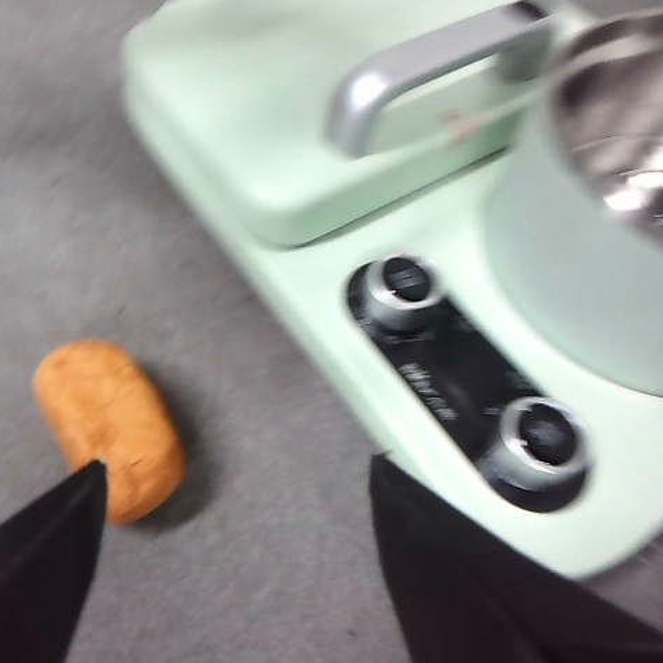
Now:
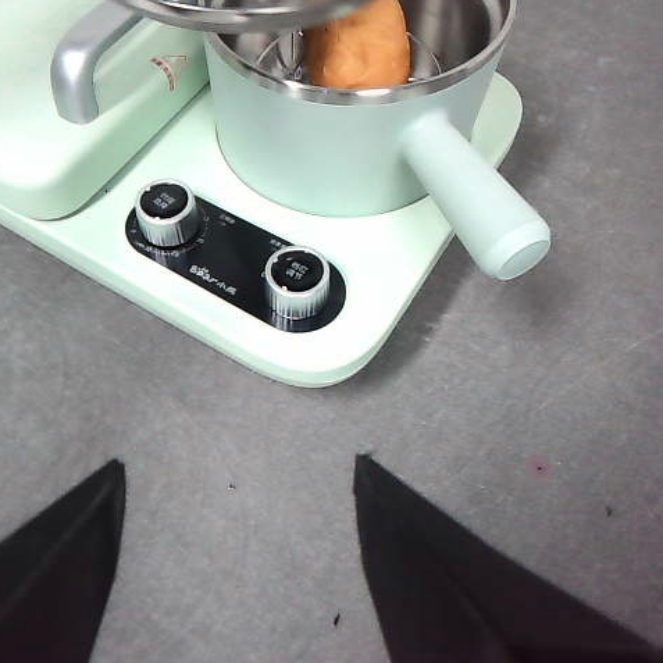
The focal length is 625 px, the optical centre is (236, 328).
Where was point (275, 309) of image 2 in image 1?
[491, 460]
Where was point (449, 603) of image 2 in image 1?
on the gripper
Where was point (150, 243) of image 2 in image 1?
[366, 316]
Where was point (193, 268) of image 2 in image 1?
[408, 367]
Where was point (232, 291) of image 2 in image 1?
[447, 415]
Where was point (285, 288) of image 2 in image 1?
[519, 446]
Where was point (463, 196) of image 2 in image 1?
out of view
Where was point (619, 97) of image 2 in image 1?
out of view
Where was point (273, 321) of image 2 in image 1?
[481, 471]
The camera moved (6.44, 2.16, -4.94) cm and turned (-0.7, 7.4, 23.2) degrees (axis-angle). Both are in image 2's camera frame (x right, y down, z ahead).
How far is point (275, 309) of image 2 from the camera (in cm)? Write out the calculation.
Match in image 1: (491, 460)
Lens distortion: small
Without the rotation = (491, 460) rotated by (0.7, -7.4, -23.2) degrees = (431, 356)
Shift in x = 431 - 275 = 156 px
Pixels from centre = 431 - 236 = 195 px
Depth = (focal length * move right - pixels from centre * move ahead) / shift = (625 * 6.44 - 195 * (-4.94)) / 156 = (4025 - (-963.3)) / 156 = 4988.3 / 156 = 32.0 cm
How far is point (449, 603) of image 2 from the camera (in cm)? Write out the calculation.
Match in image 1: it moves with the camera, so can't triangulate
Depth ≈ 7.8 cm
